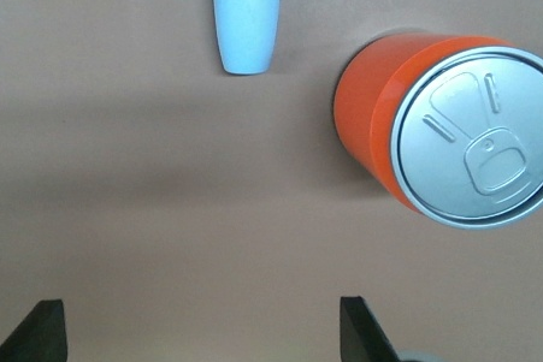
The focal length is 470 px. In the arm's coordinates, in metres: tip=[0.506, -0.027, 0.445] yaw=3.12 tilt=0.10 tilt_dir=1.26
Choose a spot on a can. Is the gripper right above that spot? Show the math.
Can: pixel (462, 122)
Going straight down, the gripper lands at: (232, 107)
Gap right in the image ~ 0.204 m
Gap up in the image ~ 0.017 m (measured in the arm's xy plane; from this camera angle, the point appears below the landing spot)
Image right, in the arm's axes = (cos(yaw), sin(yaw)) = (cos(3.12), sin(3.12)) = (-1.000, 0.022)
Image up, in the arm's axes = (-sin(yaw), cos(yaw)) = (-0.022, -1.000)
Move = gap right * image right + gap up * image up = 0.204 * (-1.000, 0.022) + 0.017 * (-0.022, -1.000) = (-0.204, -0.013) m
New position = tip + move = (0.506, -0.027) + (-0.204, -0.013) = (0.302, -0.040) m
Length of the move = sqrt((-0.204)**2 + (-0.013)**2) = 0.204 m
Lined up (within 0.02 m)? 0.204 >= 0.02, so no
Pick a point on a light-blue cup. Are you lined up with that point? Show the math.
Light-blue cup: pixel (246, 1)
Going straight down, the gripper lands at: (232, 107)
Gap right in the image ~ 0.018 m
Gap up in the image ~ 0.127 m
Image right, in the arm's axes = (cos(yaw), sin(yaw)) = (cos(3.12), sin(3.12)) = (-1.000, 0.022)
Image up, in the arm's axes = (-sin(yaw), cos(yaw)) = (-0.022, -1.000)
Move = gap right * image right + gap up * image up = 0.018 * (-1.000, 0.022) + 0.127 * (-0.022, -1.000) = (-0.021, -0.127) m
New position = tip + move = (0.506, -0.027) + (-0.021, -0.127) = (0.485, -0.154) m
Length of the move = sqrt((-0.021)**2 + (-0.127)**2) = 0.129 m
Lined up (within 0.02 m)? 0.129 >= 0.02, so no
